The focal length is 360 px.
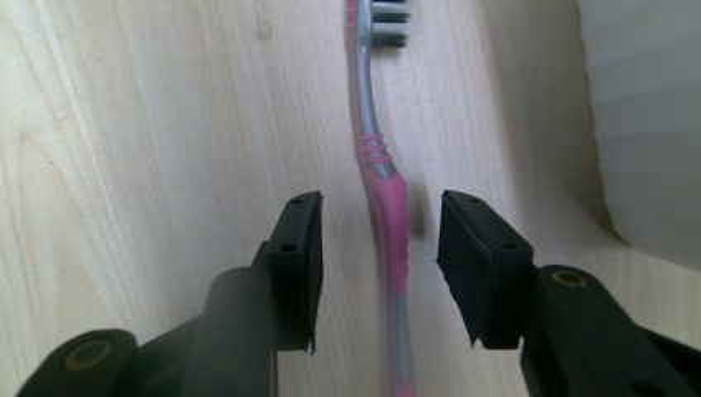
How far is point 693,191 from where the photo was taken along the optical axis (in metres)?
0.090

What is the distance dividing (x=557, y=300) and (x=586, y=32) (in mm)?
96

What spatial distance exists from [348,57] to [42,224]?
114 millimetres

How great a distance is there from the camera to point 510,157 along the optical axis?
0.407 ft

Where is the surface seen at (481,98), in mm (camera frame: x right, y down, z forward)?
(45, -34, 121)

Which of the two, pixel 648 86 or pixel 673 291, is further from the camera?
pixel 673 291

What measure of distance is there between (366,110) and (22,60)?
0.356ft

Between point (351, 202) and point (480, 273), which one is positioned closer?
point (480, 273)

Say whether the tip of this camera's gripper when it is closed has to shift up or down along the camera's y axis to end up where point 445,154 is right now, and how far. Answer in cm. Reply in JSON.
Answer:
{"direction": "up", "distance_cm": 2.1}

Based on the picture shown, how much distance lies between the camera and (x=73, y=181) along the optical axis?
0.116 metres

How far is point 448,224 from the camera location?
92 millimetres

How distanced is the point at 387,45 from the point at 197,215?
0.277 feet

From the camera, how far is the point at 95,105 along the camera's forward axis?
11.4 centimetres

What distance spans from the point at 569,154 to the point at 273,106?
103 mm

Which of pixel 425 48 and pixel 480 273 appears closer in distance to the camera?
pixel 480 273

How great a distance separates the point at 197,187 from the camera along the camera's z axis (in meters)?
0.119

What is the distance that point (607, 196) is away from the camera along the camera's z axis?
12.1 cm

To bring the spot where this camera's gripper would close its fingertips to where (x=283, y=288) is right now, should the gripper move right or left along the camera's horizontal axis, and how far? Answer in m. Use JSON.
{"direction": "left", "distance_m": 0.022}

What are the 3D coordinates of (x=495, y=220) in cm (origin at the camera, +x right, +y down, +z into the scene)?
(3.3, 0.5, 8.0)

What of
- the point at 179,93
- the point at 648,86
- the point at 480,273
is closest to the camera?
the point at 480,273

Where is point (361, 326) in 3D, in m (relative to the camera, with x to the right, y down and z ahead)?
(0.004, 0.046, 0.128)

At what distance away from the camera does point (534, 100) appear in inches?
4.81

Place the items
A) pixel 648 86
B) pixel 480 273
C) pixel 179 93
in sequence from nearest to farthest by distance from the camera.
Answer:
1. pixel 480 273
2. pixel 648 86
3. pixel 179 93

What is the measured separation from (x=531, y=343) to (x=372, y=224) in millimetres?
65

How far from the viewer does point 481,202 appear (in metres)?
0.090

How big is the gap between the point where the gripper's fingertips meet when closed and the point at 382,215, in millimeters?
8

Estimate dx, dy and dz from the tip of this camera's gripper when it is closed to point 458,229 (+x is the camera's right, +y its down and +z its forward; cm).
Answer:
(1.7, 0.1, -2.7)
